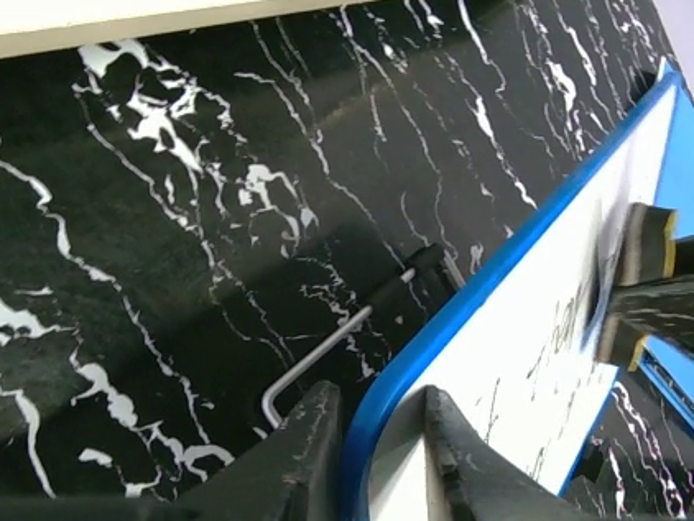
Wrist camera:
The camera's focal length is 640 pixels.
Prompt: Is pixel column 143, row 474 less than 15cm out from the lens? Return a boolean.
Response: false

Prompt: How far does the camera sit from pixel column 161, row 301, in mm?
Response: 264mm.

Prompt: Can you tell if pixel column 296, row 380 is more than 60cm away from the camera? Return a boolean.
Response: false

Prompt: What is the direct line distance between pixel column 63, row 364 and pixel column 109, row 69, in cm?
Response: It's about 12.3cm.

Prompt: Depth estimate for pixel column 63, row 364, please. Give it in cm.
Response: Pixel column 63, row 364 sits about 23.5cm away.

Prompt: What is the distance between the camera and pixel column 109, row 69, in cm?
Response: Pixel column 109, row 69 sits about 27.8cm away.

